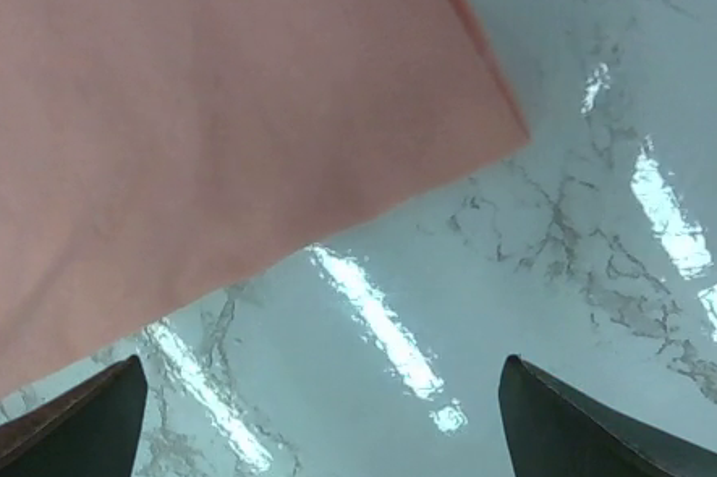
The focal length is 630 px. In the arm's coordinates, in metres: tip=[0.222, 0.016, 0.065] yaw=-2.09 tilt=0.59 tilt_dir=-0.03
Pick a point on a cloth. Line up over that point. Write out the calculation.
Cloth: at (93, 109)
Going straight down, the gripper lands at: (374, 296)
Gap right in the picture ≈ -0.092 m
Gap up in the picture ≈ 0.056 m
Picture right, in the arm's axes = (cos(yaw), sin(yaw)) = (cos(-2.09), sin(-2.09)) = (-0.496, -0.868)
Picture up, in the arm's axes = (-sin(yaw), cos(yaw)) = (0.868, -0.496)
Move = gap right × picture right + gap up × picture up = -0.092 × (-0.496, -0.868) + 0.056 × (0.868, -0.496) = (0.094, 0.052) m
Target = tip + move = (0.222, 0.016) + (0.094, 0.052) = (0.316, 0.068) m
Length of the move = √(0.094² + 0.052²) = 0.107 m
Already lined up (within 0.02 m)? 0.107 ≥ 0.02, so no
